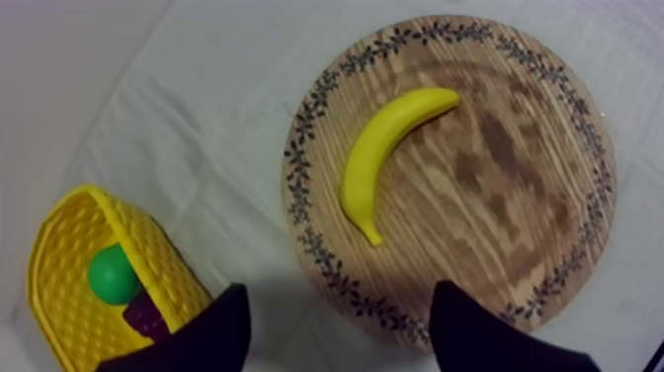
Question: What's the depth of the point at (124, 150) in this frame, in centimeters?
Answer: 46.2 centimeters.

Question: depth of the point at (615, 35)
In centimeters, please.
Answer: 30.9 centimeters.

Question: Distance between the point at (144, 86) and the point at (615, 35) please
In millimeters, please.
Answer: 588 millimeters.

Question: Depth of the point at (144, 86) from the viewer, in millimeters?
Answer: 464 millimeters.

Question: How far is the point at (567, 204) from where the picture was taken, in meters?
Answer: 0.310 meters.

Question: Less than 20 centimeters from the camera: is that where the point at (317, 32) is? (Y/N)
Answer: N.

